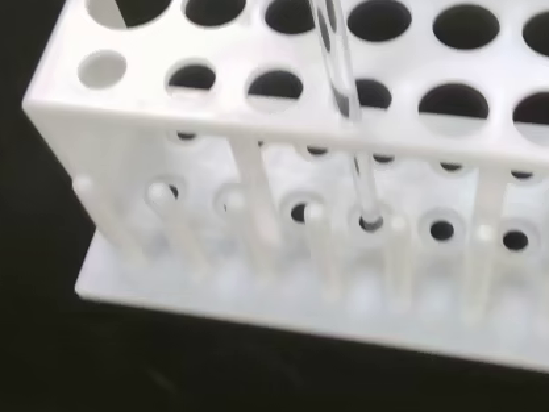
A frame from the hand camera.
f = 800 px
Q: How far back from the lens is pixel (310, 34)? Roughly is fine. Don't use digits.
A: ten inches
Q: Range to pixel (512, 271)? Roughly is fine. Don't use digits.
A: twelve inches
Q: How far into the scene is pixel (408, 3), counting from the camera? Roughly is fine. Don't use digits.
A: ten inches
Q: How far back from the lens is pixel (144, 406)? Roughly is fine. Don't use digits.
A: twelve inches
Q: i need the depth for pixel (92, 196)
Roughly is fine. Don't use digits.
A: eleven inches
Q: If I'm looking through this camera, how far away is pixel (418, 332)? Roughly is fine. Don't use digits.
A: twelve inches
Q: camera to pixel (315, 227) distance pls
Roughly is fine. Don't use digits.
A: ten inches
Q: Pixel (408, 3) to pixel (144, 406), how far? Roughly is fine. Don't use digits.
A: seven inches
